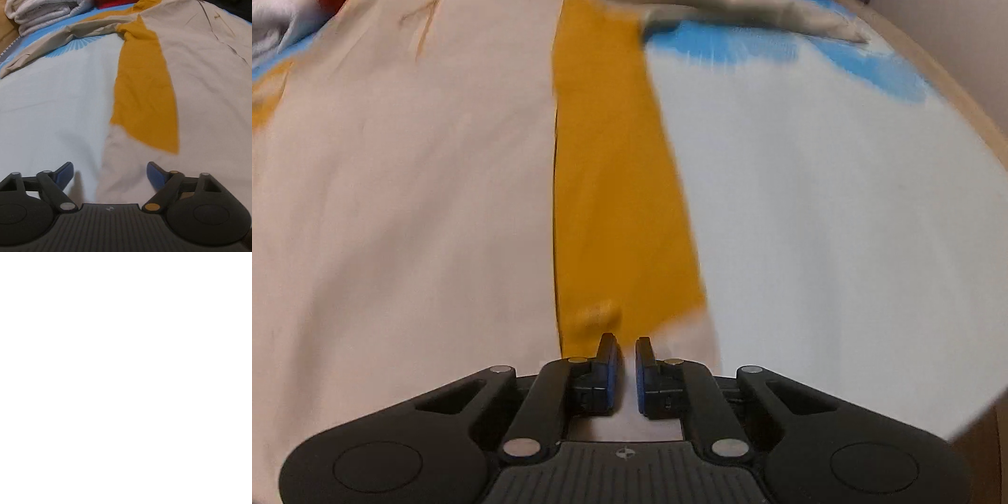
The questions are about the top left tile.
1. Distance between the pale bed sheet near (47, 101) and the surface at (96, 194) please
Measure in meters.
0.198 meters
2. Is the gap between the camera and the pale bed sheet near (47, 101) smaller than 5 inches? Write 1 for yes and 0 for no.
0
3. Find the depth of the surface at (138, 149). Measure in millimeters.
168 millimeters
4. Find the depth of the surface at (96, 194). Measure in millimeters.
147 millimeters
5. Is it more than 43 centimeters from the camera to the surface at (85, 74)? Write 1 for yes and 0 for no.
0
